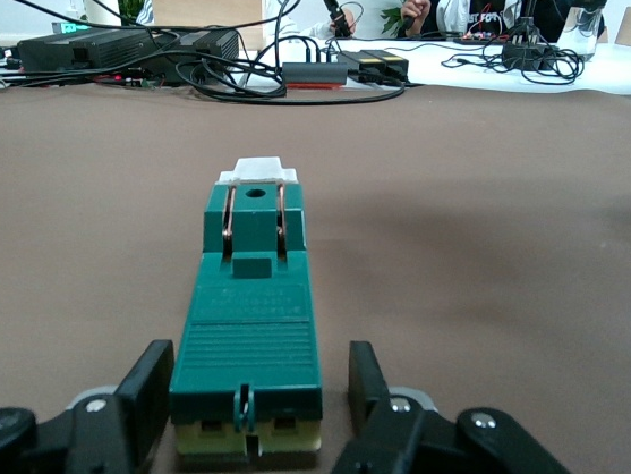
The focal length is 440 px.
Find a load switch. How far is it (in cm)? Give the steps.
Pixel: (253, 314)
Endpoints: (188, 309), (313, 309)
Size in pixels = 313 - 188 = 125 px
Physical size ≈ 4.3 cm
Depth = focal length * physical size / size in pixels = 440 * 4.3 / 125 = 15.1 cm
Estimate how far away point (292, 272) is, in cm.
16.8
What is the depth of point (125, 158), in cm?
36.5
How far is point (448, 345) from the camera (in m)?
0.179
